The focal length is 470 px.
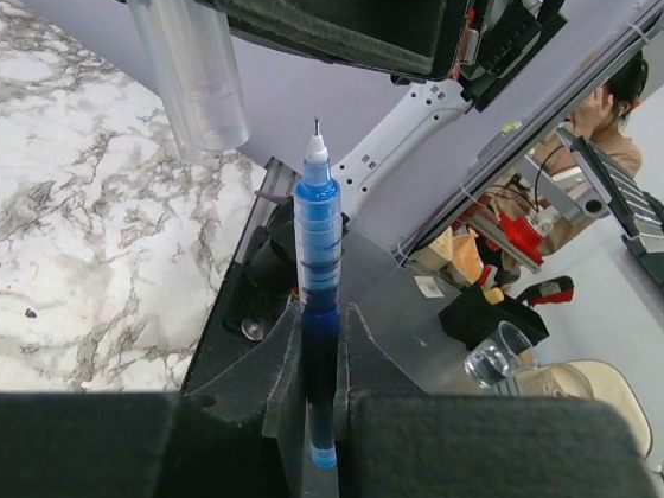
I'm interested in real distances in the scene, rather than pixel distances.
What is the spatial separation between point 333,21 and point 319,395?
90mm

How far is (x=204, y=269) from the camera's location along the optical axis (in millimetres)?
554

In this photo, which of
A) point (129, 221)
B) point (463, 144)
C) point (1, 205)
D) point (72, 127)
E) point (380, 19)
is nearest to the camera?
point (380, 19)

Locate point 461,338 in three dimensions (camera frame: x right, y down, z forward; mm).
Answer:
(233, 160, 824)

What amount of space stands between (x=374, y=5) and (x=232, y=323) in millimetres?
443

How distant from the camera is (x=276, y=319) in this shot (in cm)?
56.4

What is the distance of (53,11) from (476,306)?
80.1cm

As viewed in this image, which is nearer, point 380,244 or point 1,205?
point 1,205

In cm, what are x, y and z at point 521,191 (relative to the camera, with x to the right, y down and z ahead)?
(60.0, -18.2, 145.2)

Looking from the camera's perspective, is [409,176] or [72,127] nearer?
[72,127]

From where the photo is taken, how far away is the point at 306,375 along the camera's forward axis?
103mm

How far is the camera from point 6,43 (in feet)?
1.957

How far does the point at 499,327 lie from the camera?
752 millimetres

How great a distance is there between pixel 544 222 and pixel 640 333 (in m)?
1.262

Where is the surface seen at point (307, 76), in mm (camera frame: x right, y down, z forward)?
(-38, -274, 741)

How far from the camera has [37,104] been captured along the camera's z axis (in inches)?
22.00

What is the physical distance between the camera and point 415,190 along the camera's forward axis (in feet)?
2.740

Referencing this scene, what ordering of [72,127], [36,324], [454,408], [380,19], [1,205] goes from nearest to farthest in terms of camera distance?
1. [454,408]
2. [380,19]
3. [36,324]
4. [1,205]
5. [72,127]

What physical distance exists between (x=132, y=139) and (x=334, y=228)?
0.613m

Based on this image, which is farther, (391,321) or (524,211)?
(524,211)

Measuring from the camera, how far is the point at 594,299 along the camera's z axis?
252.5cm

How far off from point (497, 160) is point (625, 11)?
10.71 inches

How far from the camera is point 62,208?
482mm
